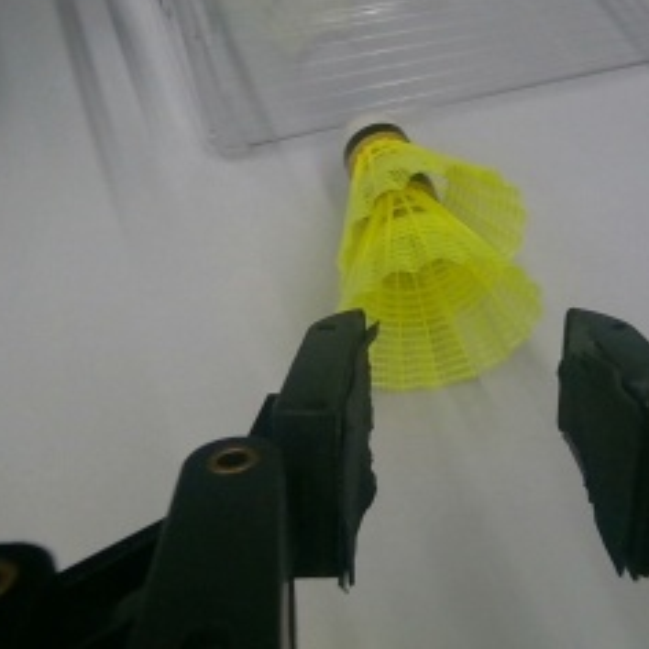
For the yellow shuttlecock, the width is 6 cm.
As far as I can tell, the yellow shuttlecock is 22 cm from the camera.
